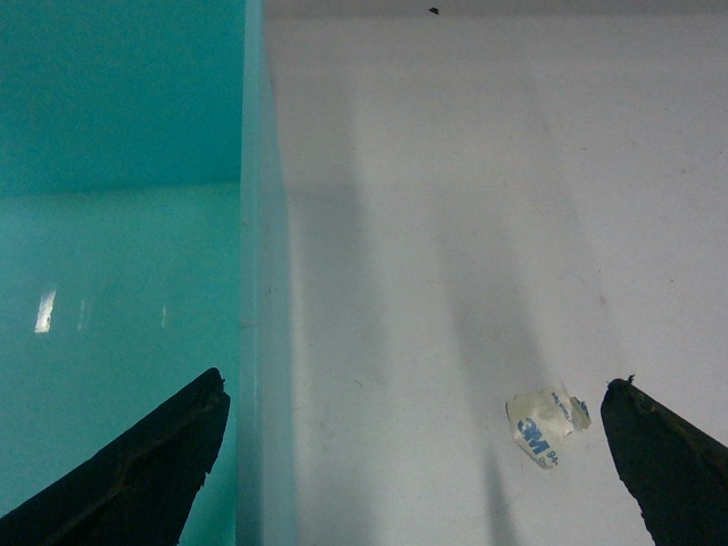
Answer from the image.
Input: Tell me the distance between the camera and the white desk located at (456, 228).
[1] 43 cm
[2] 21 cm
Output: [2] 21 cm
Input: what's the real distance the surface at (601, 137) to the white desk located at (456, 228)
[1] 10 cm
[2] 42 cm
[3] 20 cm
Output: [1] 10 cm
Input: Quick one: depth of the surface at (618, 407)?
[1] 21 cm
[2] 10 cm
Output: [2] 10 cm
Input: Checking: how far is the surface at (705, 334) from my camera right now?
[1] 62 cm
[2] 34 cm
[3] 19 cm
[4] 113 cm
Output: [3] 19 cm
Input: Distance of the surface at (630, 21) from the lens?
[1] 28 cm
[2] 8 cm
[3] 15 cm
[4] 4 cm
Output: [1] 28 cm
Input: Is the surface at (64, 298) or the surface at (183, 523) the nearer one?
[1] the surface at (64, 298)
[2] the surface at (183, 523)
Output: [2] the surface at (183, 523)
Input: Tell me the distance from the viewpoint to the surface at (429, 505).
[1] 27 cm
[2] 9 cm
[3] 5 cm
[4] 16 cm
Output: [4] 16 cm
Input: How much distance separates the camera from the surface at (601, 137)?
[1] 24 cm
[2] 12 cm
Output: [1] 24 cm
